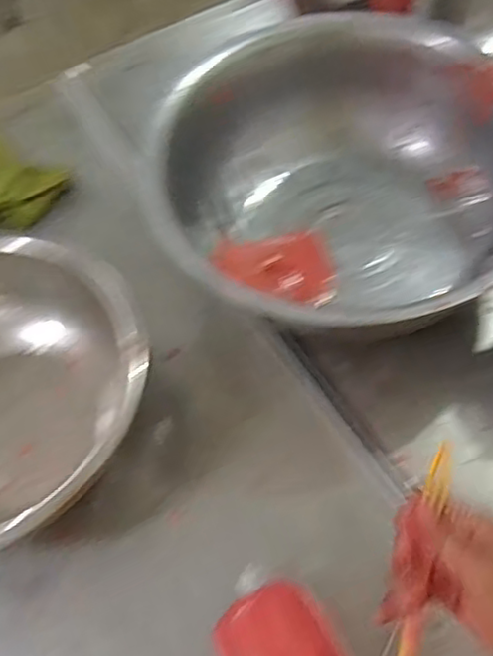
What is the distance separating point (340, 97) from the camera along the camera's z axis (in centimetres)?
80.4

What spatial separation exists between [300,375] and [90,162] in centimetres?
48.1

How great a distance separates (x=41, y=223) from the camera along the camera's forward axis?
3.071ft

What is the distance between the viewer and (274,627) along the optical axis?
0.549 m

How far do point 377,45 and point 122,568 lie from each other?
0.650 m

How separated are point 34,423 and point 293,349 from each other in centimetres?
30.4

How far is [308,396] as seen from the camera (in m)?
0.721

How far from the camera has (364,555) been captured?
2.021 ft

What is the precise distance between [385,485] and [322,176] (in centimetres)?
41.9

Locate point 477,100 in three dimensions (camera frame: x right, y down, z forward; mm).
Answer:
(280, -271, 758)

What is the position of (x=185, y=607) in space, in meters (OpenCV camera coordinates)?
(-0.057, 0.282, 0.651)

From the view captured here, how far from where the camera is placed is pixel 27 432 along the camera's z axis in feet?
2.501

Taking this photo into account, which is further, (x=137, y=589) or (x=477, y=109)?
(x=477, y=109)

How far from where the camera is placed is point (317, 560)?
0.634 meters

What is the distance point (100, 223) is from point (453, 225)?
1.560 feet

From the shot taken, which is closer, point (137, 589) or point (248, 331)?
point (137, 589)

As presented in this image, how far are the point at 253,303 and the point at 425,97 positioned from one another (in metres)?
0.379

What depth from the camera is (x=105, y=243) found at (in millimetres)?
915

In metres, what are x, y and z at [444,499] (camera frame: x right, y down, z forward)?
(0.136, 0.118, 0.421)

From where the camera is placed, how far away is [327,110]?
814 millimetres
